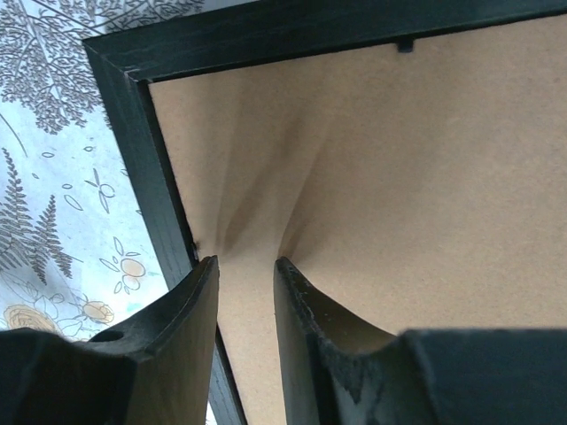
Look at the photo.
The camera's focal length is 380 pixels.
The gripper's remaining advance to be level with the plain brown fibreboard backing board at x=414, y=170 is 0.3in.
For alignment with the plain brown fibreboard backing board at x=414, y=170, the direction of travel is right.
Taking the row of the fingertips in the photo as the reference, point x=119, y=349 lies below it.
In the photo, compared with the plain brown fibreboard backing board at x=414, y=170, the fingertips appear lower.
